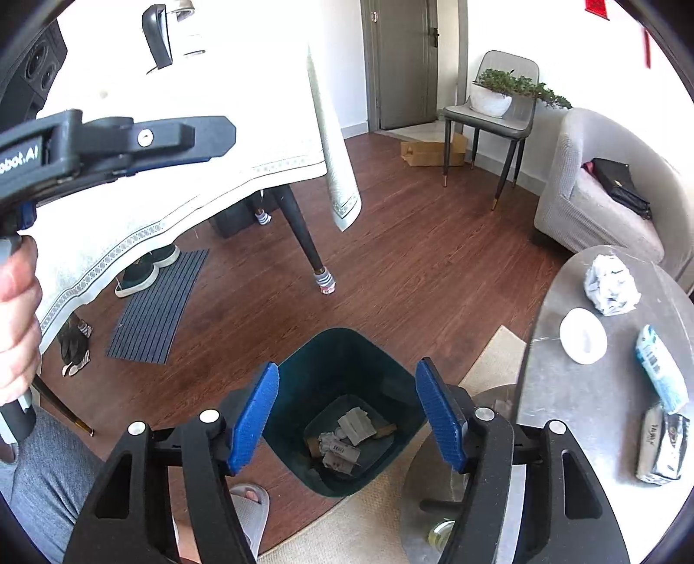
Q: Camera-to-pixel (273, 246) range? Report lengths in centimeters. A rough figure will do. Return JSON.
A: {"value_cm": 104}
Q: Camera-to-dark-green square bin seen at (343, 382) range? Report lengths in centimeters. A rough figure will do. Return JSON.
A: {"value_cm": 59}
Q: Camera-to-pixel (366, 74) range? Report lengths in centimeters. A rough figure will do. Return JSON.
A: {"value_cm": 161}
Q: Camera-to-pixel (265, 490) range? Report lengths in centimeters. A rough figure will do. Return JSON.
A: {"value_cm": 48}
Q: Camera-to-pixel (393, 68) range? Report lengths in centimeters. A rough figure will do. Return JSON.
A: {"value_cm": 162}
